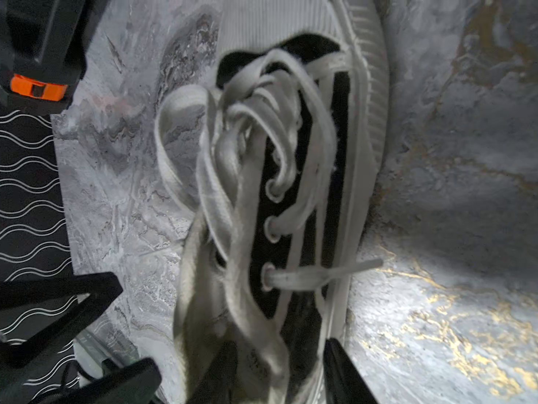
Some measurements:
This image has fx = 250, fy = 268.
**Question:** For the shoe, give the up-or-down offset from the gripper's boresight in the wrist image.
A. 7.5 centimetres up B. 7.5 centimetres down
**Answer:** A

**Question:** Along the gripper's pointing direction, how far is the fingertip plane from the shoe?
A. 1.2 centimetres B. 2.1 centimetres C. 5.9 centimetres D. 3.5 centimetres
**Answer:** D

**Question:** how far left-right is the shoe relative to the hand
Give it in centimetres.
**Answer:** 0.5 centimetres to the left

